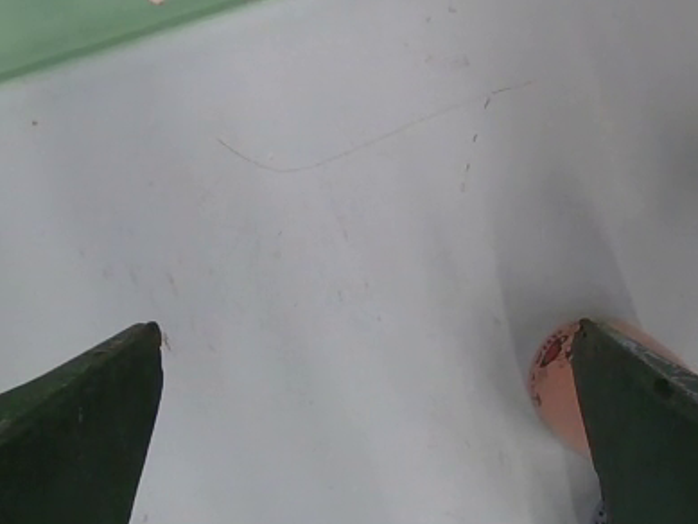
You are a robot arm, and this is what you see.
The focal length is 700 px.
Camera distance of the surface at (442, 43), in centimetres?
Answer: 35.8 cm or so.
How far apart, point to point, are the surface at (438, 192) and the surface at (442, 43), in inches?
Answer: roughly 3.0 in
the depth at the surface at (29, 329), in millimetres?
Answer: I'd say 363 mm.
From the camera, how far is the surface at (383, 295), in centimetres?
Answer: Somewhere near 36.3 cm.
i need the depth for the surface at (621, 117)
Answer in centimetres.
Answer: Close to 36.0 cm.
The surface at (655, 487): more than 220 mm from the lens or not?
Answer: no
